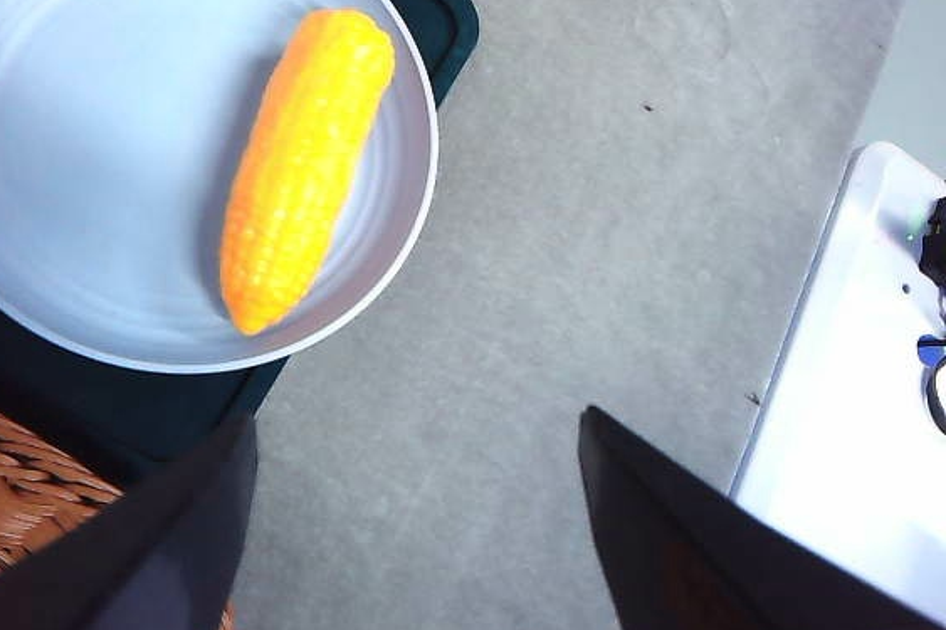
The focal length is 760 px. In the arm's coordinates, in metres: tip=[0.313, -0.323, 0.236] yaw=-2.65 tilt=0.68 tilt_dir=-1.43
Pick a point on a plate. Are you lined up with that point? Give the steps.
Plate: pixel (74, 96)
Going straight down, the gripper lands at: (290, 452)
Offset right in the image ≈ -0.096 m
Offset up in the image ≈ 0.143 m
Image right, in the arm's axes = (cos(yaw), sin(yaw)) = (cos(-2.65), sin(-2.65)) = (-0.882, -0.472)
Image up, in the arm's axes = (-sin(yaw), cos(yaw)) = (0.472, -0.882)
Move = offset right · image right + offset up · image up = -0.096 · (-0.882, -0.472) + 0.143 · (0.472, -0.882) = (0.152, -0.081) m
New position = tip + move = (0.313, -0.323) + (0.152, -0.081) = (0.465, -0.404) m
Length of the move = √(0.152² + (-0.081)²) = 0.172 m
Lined up (within 0.02 m)? 0.172 ≥ 0.02, so no
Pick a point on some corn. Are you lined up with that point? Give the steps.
Corn: pixel (304, 162)
Going straight down, the gripper lands at: (290, 452)
Offset right in the image ≈ -0.005 m
Offset up in the image ≈ 0.108 m
Image right, in the arm's axes = (cos(yaw), sin(yaw)) = (cos(-2.65), sin(-2.65)) = (-0.882, -0.472)
Image up, in the arm's axes = (-sin(yaw), cos(yaw)) = (0.472, -0.882)
Move = offset right · image right + offset up · image up = -0.005 · (-0.882, -0.472) + 0.108 · (0.472, -0.882) = (0.055, -0.093) m
New position = tip + move = (0.313, -0.323) + (0.055, -0.093) = (0.368, -0.416) m
Length of the move = √(0.055² + (-0.093)²) = 0.108 m
Lined up (within 0.02 m)? 0.108 ≥ 0.02, so no
